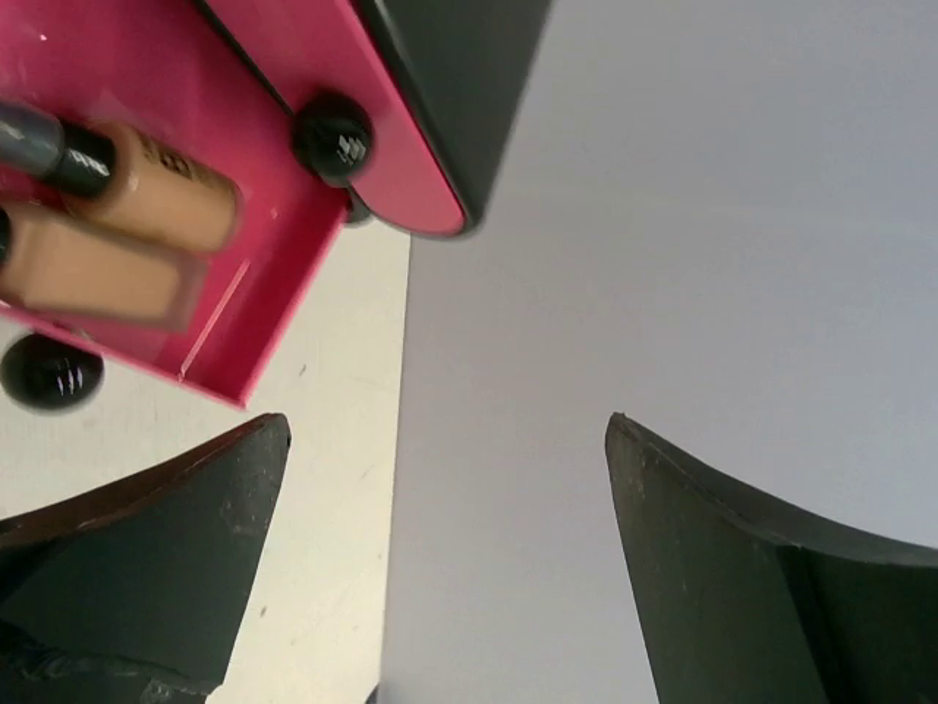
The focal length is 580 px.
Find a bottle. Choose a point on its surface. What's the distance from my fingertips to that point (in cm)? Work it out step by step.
Where the fingertips would meet: at (445, 424), depth ≈ 14.9 cm
Bottle: at (119, 176), depth ≈ 19.2 cm
Forward = object depth − fingertip depth = 19.2 − 14.9 = 4.3 cm
Right of the fingertips ≈ -11.2 cm
Down from the fingertips ≈ -7.9 cm
Straight-line distance = √(forward² + right² + down²) = √(4.3² + (-11.2)² + (-7.9)²) = 14.4 cm
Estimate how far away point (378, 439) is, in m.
0.609
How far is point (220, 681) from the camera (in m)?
0.113
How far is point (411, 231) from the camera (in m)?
0.295
